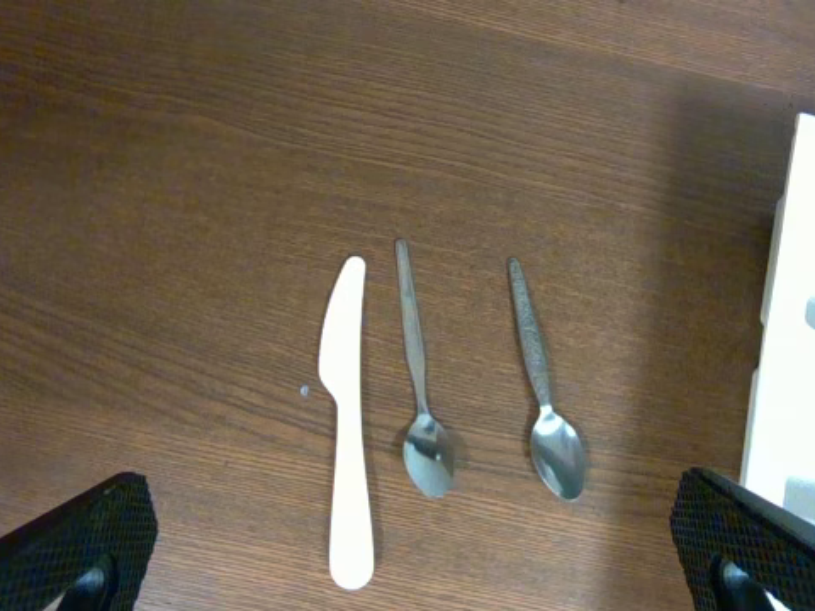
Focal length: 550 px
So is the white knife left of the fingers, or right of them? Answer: Left
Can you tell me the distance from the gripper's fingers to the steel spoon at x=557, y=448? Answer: 0.220 m
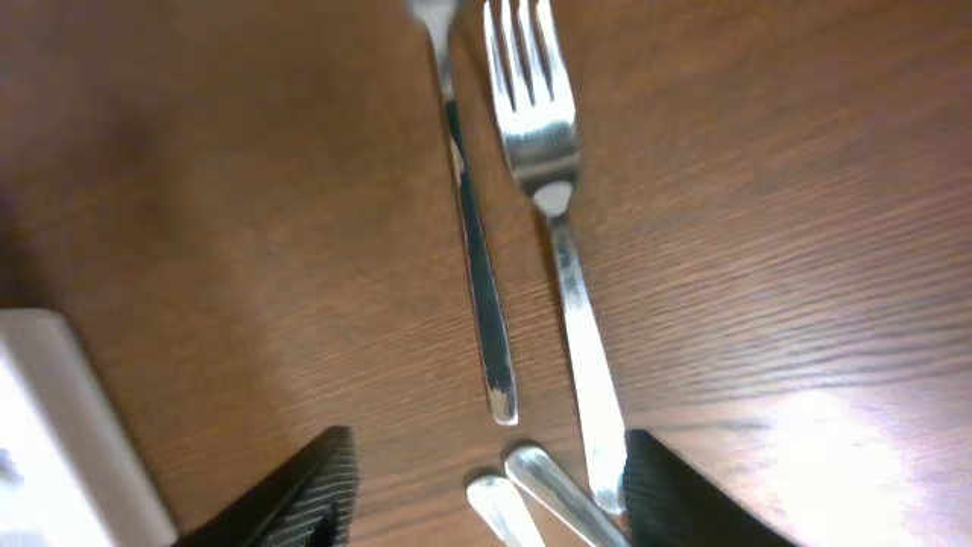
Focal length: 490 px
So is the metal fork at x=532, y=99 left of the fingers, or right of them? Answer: Right
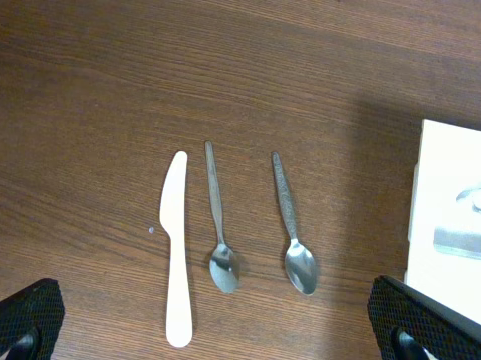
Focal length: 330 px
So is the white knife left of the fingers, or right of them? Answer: Left
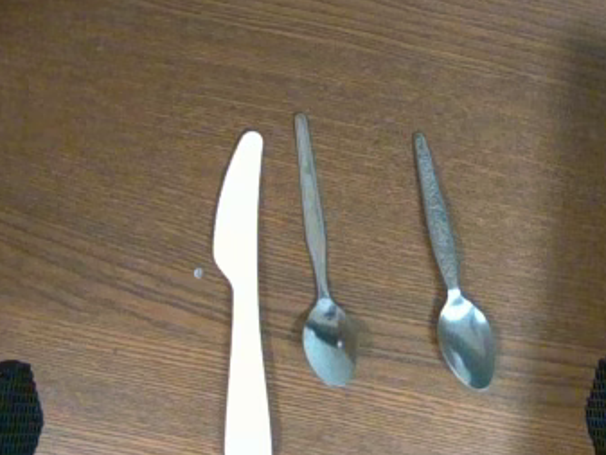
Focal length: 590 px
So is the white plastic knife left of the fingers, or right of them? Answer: Left
